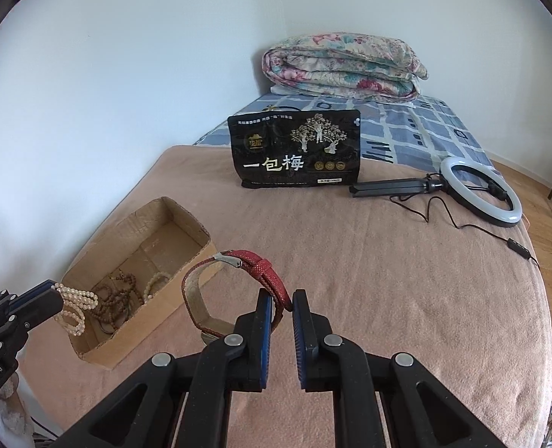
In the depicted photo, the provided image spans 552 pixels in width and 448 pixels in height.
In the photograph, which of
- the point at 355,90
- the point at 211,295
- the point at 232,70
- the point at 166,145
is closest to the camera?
the point at 211,295

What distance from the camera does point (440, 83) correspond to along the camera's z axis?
978mm

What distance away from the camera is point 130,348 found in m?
0.238

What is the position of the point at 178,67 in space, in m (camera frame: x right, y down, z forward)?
(-0.298, -0.483, 0.553)

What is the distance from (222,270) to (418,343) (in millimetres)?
286

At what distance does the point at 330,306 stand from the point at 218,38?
0.934 meters

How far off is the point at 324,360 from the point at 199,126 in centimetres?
81.0

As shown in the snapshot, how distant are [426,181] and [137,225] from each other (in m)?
0.556

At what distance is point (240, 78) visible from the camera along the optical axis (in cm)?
86.5

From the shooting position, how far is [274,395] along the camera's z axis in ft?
0.668

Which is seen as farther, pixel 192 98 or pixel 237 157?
pixel 192 98

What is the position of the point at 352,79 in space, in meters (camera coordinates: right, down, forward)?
(0.335, -0.645, 0.852)

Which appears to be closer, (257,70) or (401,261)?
(401,261)

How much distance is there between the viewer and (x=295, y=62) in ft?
2.835

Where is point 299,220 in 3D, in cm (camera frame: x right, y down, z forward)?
(3.9, -0.5, 38.7)

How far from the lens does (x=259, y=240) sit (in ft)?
1.202

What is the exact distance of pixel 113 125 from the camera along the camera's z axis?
1.405 feet

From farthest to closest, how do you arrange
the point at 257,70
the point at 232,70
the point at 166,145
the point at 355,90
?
the point at 257,70 → the point at 355,90 → the point at 232,70 → the point at 166,145

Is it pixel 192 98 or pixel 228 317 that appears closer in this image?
pixel 228 317

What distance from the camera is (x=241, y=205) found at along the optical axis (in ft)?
1.406

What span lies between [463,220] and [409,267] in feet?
0.624

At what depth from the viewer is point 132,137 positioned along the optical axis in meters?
0.494

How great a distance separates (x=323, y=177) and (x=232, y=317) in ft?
0.965
